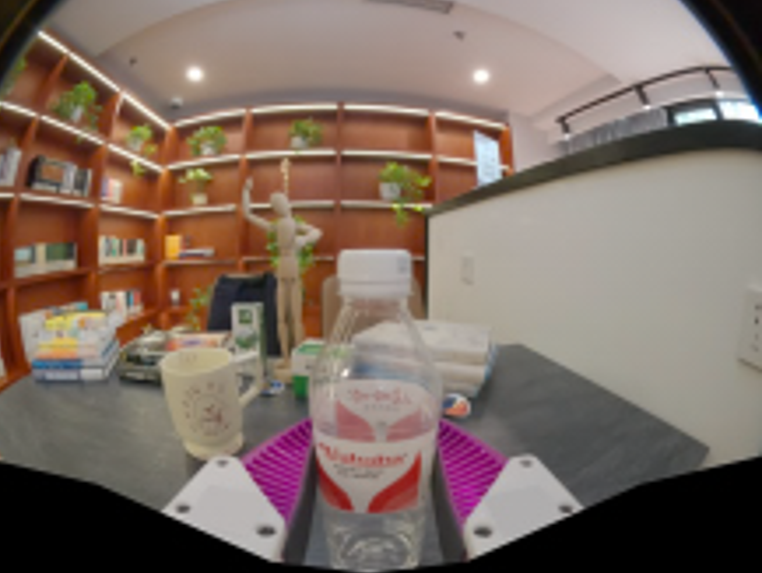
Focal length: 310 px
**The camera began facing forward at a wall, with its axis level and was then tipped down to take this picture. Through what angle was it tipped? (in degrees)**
7 deg

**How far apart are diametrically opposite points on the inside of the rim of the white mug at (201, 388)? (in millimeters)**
84 millimetres

